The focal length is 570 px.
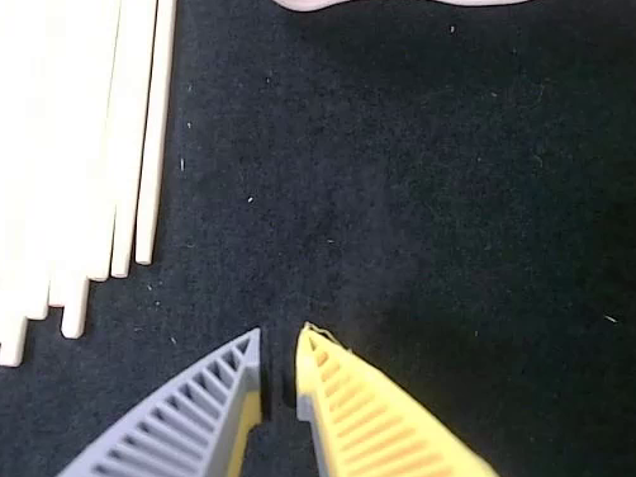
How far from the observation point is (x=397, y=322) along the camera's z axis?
0.157 metres

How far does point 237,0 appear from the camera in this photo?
0.615 ft

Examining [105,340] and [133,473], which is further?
[105,340]

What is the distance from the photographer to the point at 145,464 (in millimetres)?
88

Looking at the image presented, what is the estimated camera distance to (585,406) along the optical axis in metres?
0.150

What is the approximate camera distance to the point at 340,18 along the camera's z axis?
18.4 centimetres

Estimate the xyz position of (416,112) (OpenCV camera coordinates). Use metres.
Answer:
(0.029, -0.038, 0.174)

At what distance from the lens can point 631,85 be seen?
0.175 metres

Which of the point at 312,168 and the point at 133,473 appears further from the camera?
the point at 312,168

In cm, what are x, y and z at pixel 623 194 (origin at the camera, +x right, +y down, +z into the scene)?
(8.5, -1.2, 16.6)

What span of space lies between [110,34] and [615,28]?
0.513ft

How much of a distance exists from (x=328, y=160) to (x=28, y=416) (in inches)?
4.29

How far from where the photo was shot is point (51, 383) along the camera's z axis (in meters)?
0.153

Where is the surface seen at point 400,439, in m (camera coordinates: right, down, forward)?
(0.014, 0.033, 0.095)

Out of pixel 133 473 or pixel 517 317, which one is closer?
pixel 133 473

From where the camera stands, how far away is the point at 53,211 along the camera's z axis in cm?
16.6

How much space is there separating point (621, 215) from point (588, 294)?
2.5 cm

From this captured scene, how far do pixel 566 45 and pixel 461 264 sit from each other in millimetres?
77

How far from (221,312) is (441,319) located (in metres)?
0.060

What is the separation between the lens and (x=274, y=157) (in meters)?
0.171
